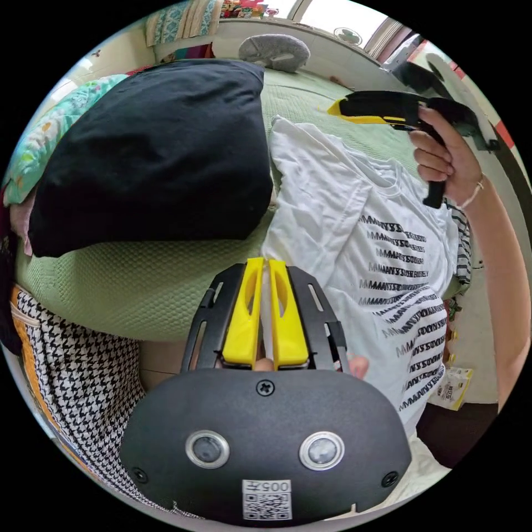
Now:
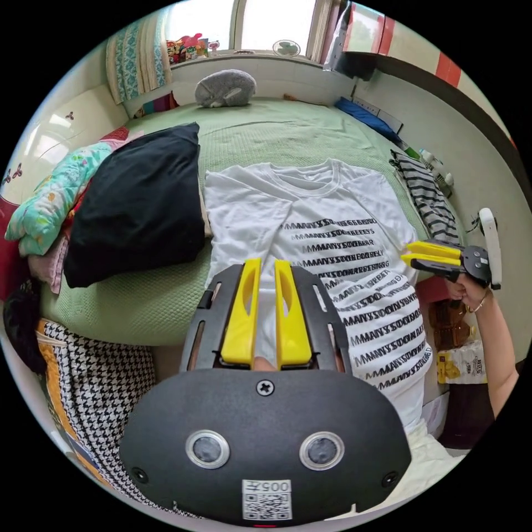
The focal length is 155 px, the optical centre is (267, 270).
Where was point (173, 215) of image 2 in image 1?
[231, 157]
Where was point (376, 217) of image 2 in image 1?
[427, 236]
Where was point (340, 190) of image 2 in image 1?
[402, 196]
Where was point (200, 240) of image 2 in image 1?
[264, 208]
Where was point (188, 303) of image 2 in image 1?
hidden
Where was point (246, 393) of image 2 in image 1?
on the gripper
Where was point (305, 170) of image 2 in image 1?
[371, 161]
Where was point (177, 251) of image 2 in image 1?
[227, 218]
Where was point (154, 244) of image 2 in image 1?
[188, 197]
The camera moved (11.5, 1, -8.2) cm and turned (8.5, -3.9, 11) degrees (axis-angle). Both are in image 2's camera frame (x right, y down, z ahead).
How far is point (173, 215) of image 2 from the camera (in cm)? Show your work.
Same point in image 1: (231, 157)
Lens distortion: too large to triangulate
Estimated depth ≈ 22.7 cm
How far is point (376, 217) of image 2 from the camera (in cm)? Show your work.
Same point in image 1: (427, 236)
Lens distortion: too large to triangulate
Estimated depth ≈ 32.3 cm
